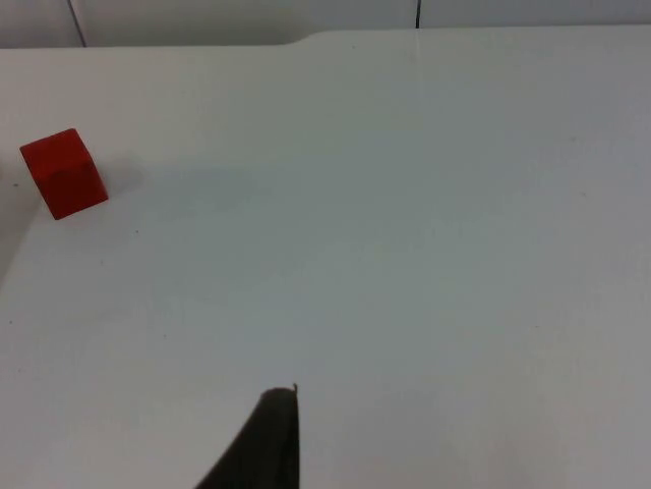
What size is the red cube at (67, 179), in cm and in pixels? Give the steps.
Physical span: about 6.7 cm
Opposite edges: (48, 136), (80, 209)
Span in pixels = sqrt((80 - 48)^2 + (209 - 136)^2) = 80 px
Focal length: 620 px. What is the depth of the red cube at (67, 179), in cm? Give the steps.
Distance = focal length * physical span / span in pixels = 620 * 6.7 / 80 = 51.9 cm
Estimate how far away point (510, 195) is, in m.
0.552
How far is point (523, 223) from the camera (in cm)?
52.9
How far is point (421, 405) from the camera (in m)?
0.423
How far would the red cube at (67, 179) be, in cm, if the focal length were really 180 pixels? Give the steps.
Distance = focal length * physical span / span in pixels = 180 * 6.7 / 80 = 15.1 cm
